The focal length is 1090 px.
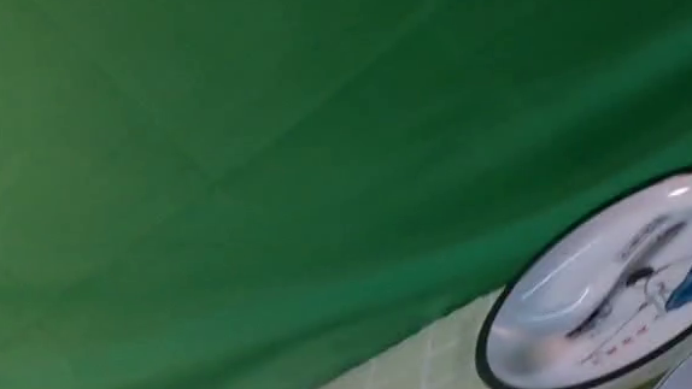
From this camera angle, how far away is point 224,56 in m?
0.70

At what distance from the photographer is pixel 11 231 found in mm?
784

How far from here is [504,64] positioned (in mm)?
661

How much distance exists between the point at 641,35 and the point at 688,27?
28mm

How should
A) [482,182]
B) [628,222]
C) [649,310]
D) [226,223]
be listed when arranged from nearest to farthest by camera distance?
[649,310], [628,222], [482,182], [226,223]

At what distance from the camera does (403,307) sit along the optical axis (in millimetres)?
735

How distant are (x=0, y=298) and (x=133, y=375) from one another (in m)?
0.10

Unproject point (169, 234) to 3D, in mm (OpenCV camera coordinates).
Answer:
(-117, 27, 763)

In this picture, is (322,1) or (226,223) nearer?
(322,1)

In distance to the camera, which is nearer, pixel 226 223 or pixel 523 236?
pixel 523 236

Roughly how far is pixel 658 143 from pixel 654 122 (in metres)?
0.01

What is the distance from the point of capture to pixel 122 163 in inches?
29.32

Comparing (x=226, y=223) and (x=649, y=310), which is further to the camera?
(x=226, y=223)

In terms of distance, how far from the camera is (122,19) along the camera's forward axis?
2.294 feet

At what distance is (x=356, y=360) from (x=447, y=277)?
0.297 ft

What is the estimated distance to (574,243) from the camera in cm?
64.8

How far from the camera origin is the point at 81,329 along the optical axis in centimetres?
80.8

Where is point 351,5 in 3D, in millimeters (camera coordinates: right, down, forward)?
(4, -114, 665)

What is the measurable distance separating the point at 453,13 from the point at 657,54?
0.409 feet

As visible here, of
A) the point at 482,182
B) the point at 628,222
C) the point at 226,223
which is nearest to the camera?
the point at 628,222

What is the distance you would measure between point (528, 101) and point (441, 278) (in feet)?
0.45

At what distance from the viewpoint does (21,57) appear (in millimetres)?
725

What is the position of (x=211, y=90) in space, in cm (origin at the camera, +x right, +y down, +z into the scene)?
(-8.3, -6.5, 70.9)
